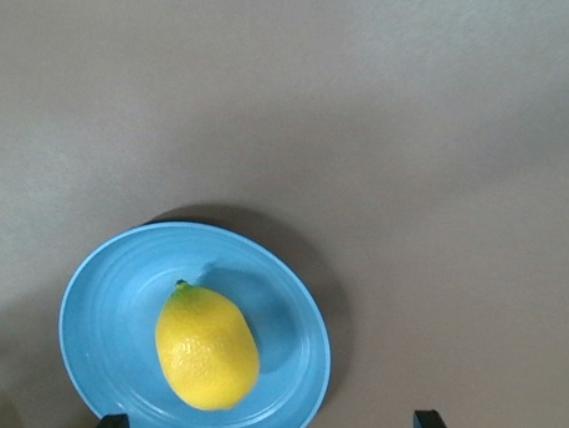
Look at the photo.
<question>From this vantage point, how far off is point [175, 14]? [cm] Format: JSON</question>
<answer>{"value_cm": 30.9}</answer>
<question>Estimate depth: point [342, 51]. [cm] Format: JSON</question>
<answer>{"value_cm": 30.1}</answer>
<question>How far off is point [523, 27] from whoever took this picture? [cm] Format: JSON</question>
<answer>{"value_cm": 28.3}</answer>
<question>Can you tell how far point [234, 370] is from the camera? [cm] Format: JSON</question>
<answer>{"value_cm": 30.4}</answer>
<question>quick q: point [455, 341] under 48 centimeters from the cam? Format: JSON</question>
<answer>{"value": true}</answer>
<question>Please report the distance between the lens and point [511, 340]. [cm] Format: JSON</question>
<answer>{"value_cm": 33.4}</answer>
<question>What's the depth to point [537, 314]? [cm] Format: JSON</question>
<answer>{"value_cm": 32.6}</answer>
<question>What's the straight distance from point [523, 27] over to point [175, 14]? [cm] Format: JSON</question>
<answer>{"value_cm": 21.1}</answer>
